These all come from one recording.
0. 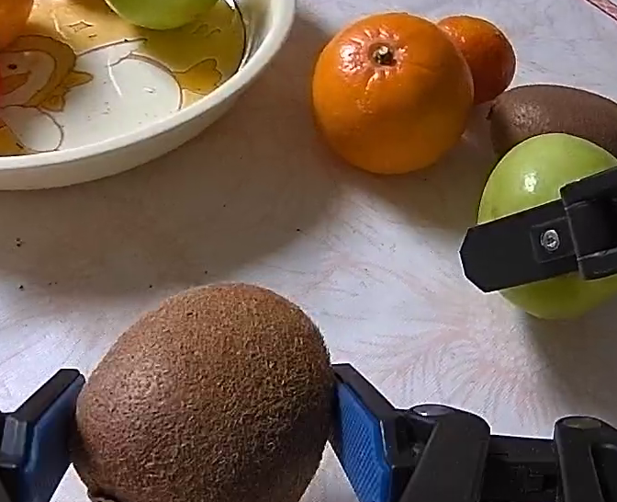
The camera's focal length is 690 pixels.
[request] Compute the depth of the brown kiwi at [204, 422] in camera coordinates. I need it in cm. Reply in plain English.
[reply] Along the camera's viewing axis, the brown kiwi at [204, 422] is 11.9 cm out.
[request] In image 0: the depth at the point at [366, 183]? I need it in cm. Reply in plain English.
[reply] Looking through the camera, the point at [366, 183] is about 25.3 cm away.
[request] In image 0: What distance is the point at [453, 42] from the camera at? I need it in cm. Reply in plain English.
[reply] The point at [453, 42] sits 24.1 cm from the camera.
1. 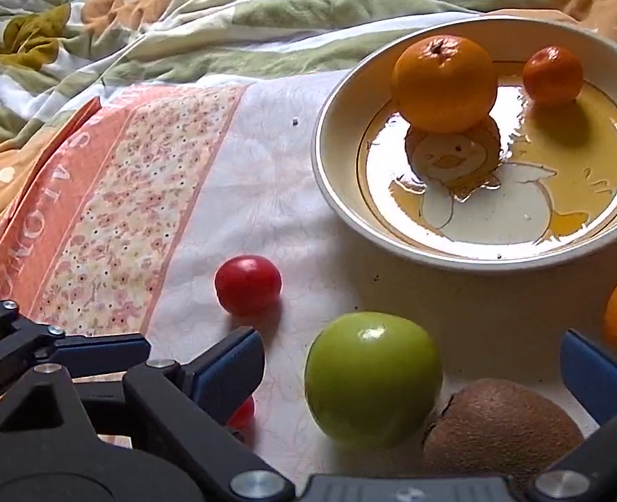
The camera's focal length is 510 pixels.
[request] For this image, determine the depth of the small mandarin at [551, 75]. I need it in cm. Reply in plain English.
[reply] The distance from the camera to the small mandarin at [551, 75] is 26.1 cm.
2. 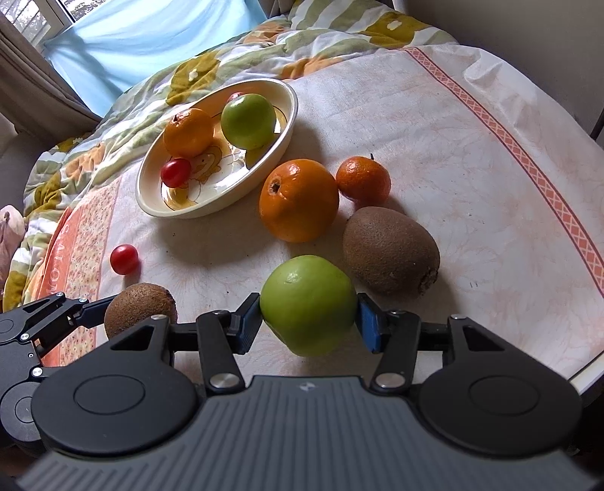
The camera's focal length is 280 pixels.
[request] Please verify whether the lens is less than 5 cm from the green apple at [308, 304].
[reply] no
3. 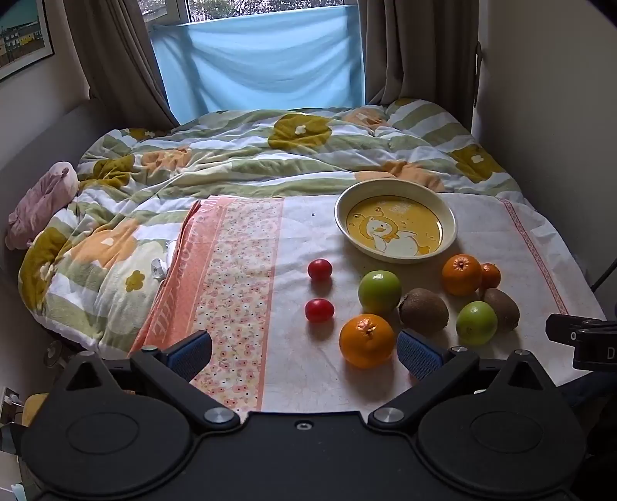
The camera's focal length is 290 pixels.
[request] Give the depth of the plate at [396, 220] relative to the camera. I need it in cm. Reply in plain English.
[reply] Measured from the camera, the plate at [396, 220] is 46.8 cm away.
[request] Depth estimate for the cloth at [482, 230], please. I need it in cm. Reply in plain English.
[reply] In this image, the depth of the cloth at [482, 230] is roughly 44.3 cm.
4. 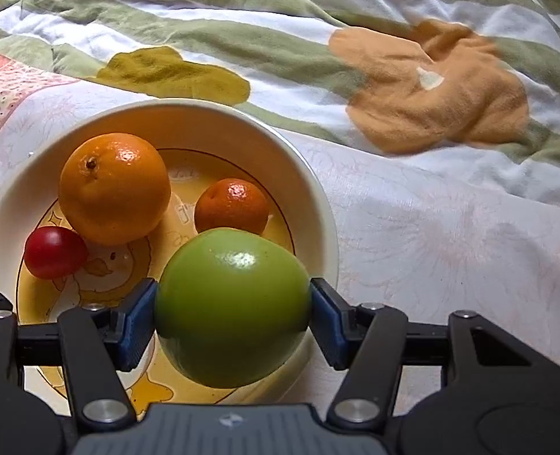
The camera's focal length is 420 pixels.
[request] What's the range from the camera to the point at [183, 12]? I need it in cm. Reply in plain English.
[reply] Relative to the camera, the point at [183, 12] sits at a depth of 64.1 cm.
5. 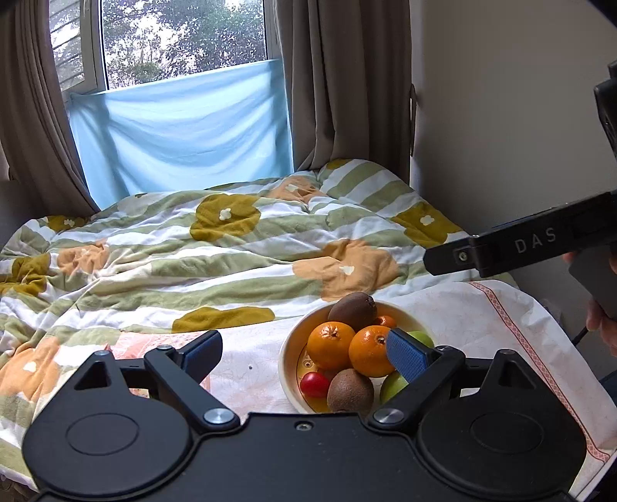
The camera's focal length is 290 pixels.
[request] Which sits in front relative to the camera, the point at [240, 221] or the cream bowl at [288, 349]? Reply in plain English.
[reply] Between the point at [240, 221] and the cream bowl at [288, 349], the one more in the foreground is the cream bowl at [288, 349].
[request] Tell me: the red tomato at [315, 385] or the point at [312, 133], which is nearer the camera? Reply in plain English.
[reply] Measured from the camera, the closer of the red tomato at [315, 385] and the point at [312, 133] is the red tomato at [315, 385].
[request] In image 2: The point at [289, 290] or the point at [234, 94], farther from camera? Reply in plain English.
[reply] Between the point at [289, 290] and the point at [234, 94], the greater distance from the camera belongs to the point at [234, 94].
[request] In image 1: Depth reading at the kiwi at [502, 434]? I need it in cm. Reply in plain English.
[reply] Judging by eye, the kiwi at [502, 434] is 16.3 cm from the camera.
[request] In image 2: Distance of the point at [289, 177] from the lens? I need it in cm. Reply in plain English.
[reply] Measured from the camera, the point at [289, 177] is 18.4 cm away.
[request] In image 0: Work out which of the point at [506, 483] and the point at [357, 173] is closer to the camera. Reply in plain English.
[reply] Between the point at [506, 483] and the point at [357, 173], the one more in the foreground is the point at [506, 483].
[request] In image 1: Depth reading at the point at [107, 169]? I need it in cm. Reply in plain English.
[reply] The depth of the point at [107, 169] is 40.4 cm.
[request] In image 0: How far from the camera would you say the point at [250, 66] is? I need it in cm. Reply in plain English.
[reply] The scene depth at the point at [250, 66] is 23.2 cm.
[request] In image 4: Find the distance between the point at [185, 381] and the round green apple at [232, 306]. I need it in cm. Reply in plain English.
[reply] The 3D distance between the point at [185, 381] and the round green apple at [232, 306] comes to 10.3 cm.
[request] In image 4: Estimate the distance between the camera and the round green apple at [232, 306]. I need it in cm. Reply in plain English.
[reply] The image puts the round green apple at [232, 306] at a depth of 11.5 cm.
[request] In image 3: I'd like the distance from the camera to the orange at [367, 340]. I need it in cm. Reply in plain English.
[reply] The camera sees the orange at [367, 340] at a depth of 29.0 cm.
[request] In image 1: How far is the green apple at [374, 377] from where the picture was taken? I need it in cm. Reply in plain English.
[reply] The green apple at [374, 377] sits 18.8 cm from the camera.
